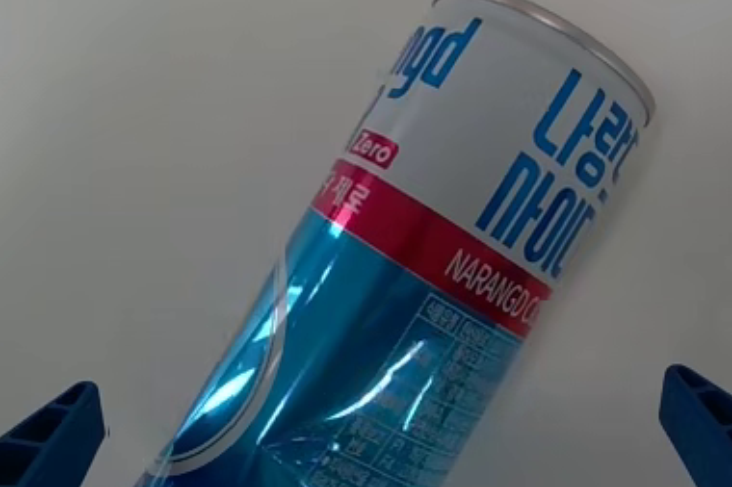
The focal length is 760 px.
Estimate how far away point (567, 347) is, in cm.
17.4
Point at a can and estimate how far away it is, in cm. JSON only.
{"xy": [386, 332], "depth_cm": 13.3}
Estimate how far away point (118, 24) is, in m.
0.215
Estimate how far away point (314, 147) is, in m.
0.196
